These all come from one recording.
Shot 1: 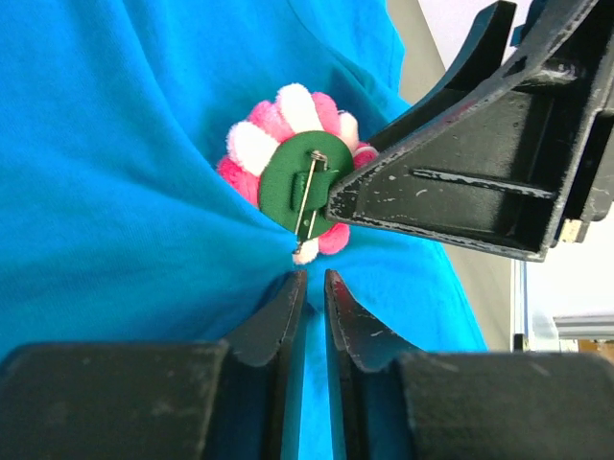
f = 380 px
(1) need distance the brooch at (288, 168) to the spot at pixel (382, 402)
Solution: 10.1 centimetres
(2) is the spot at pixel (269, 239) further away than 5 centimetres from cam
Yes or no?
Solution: yes
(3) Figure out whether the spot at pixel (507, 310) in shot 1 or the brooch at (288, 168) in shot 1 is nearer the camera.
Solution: the brooch at (288, 168) in shot 1
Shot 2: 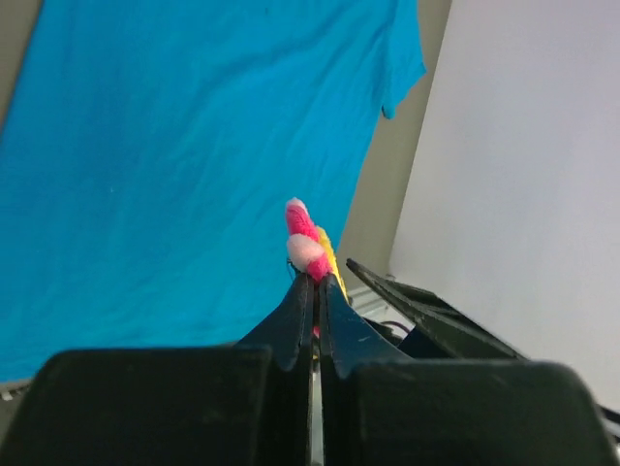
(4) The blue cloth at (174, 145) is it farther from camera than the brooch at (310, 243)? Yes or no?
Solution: yes
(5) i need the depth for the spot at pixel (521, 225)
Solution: 71.8 centimetres
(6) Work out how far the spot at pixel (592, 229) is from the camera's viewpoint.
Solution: 65.9 centimetres
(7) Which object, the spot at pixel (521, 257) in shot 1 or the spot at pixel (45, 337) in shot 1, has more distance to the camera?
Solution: the spot at pixel (521, 257) in shot 1
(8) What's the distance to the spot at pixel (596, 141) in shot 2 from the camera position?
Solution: 65.6 centimetres
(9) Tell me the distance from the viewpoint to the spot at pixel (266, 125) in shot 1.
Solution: 13.0 centimetres
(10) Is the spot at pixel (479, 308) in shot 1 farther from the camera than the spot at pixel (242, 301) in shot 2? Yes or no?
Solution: no
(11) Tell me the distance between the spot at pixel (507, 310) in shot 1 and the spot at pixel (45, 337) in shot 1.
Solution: 48.8 centimetres
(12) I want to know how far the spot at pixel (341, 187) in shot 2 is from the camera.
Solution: 58.2 centimetres
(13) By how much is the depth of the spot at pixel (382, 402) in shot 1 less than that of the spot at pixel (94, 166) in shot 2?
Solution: 23.7 centimetres
